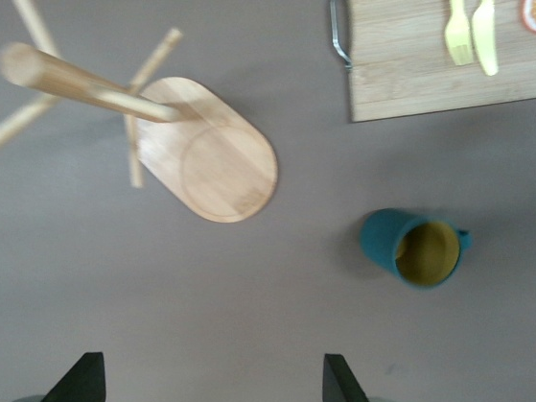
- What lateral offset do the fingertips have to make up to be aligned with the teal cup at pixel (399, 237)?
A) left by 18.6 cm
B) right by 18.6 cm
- B)
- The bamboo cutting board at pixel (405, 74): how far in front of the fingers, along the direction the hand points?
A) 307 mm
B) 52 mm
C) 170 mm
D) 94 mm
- A)
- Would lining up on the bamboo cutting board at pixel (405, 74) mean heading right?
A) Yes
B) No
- A)
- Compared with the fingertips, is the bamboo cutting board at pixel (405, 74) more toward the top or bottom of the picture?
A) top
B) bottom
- A)
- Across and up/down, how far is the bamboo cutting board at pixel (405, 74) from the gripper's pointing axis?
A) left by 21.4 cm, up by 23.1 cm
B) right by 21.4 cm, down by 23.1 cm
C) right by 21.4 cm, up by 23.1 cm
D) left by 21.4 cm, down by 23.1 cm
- C)
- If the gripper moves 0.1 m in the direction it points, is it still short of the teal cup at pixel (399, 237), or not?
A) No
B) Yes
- B)
